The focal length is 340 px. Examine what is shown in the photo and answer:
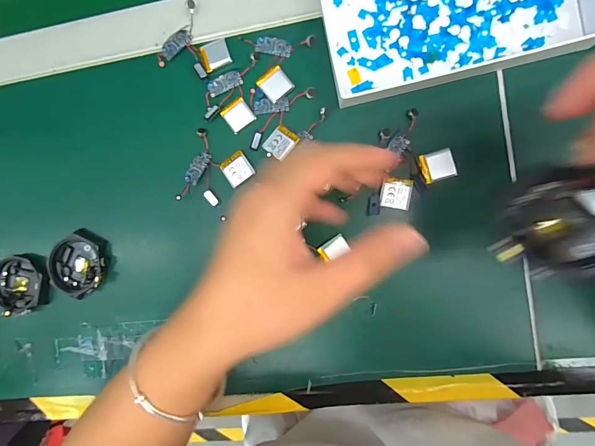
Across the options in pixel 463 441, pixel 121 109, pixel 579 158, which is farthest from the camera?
pixel 121 109

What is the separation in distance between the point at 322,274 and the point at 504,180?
0.168 m

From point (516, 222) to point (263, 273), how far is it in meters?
0.124

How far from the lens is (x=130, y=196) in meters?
0.391

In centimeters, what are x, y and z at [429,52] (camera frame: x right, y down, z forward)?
(9.5, -12.6, 26.1)

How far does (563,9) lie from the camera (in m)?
0.254

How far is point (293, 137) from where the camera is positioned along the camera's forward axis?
0.868 ft

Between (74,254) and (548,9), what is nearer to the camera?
(548,9)

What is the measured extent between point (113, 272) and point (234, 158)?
14.8cm

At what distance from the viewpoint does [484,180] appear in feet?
0.836

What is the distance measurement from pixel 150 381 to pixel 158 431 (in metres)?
0.062

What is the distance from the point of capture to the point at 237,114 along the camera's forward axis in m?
0.271

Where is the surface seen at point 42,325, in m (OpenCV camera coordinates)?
(-0.227, 0.091, 0.286)

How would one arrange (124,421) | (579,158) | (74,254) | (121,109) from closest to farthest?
(579,158) < (124,421) < (74,254) < (121,109)

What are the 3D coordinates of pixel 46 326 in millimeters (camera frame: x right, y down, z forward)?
(-223, 92, 287)

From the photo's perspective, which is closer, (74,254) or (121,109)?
(74,254)

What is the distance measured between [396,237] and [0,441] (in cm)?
68.4

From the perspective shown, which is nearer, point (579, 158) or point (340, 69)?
point (579, 158)

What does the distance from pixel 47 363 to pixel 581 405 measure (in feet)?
4.173

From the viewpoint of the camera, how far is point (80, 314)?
11.11 inches

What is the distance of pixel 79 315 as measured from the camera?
282 millimetres

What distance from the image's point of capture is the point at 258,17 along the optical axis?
27.2 centimetres

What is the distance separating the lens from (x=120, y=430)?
213mm
